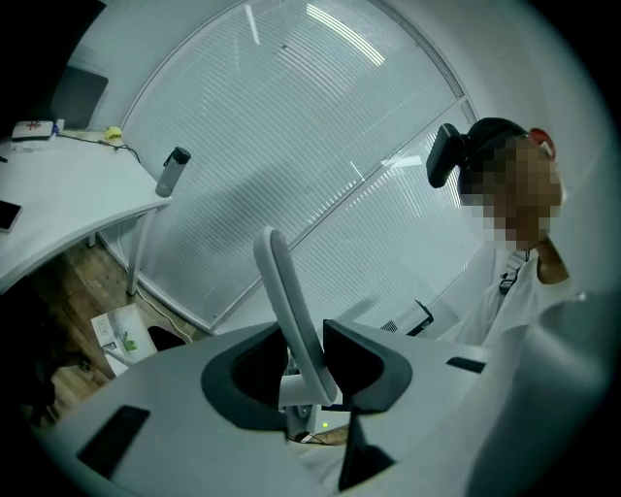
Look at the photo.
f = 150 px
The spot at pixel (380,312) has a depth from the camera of 38 in.
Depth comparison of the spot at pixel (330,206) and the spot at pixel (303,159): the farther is the spot at pixel (330,206).
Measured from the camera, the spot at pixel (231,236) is 25 in away.
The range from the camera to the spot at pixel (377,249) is 30 in.
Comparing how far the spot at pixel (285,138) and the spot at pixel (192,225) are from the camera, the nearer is the spot at pixel (285,138).
